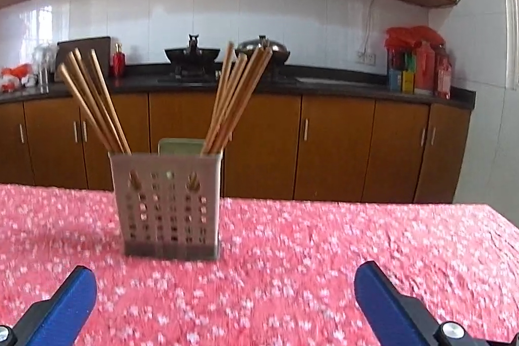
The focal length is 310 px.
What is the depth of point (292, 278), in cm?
37.4
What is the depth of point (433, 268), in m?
0.375
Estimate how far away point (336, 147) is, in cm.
162.2
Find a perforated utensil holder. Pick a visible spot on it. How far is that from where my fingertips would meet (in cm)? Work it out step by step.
Where the fingertips would meet: pixel (228, 263), depth ≈ 12.9 cm
Perforated utensil holder: pixel (166, 196), depth ≈ 37.4 cm
Forward = object depth - fingertip depth = 37.4 - 12.9 = 24.5 cm
Right of the fingertips ≈ -7.4 cm
Down from the fingertips ≈ -1.3 cm
Total distance = √(forward² + right² + down²) = √(24.5² + (-7.4)² + (-1.3)²) = 25.6 cm
